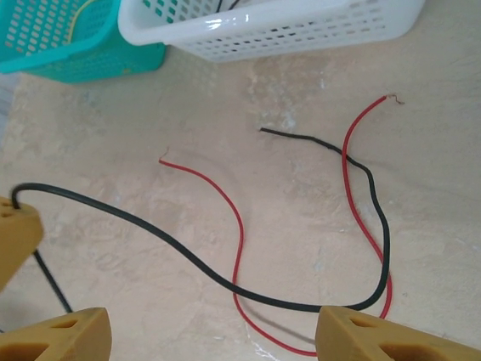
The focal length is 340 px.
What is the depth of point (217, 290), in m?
0.312
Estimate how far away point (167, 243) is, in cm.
35.5
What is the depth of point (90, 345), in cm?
8.2
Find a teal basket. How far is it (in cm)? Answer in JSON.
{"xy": [31, 42], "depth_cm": 47.8}
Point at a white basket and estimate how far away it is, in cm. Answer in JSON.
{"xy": [260, 25], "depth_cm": 22.5}
